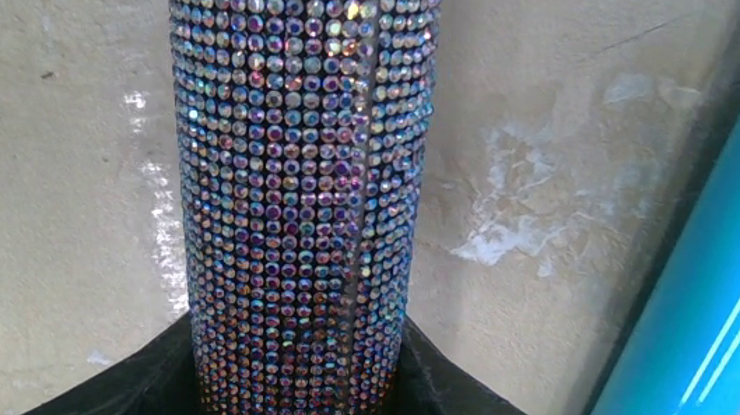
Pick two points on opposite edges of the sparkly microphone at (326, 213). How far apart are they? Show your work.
Physical size ~ 3.7 cm
Opposite edges: (185, 213), (414, 213)
Size in the image = 414 - 185 = 229 px
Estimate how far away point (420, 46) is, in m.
0.088
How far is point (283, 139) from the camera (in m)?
0.085
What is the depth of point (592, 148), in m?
0.161
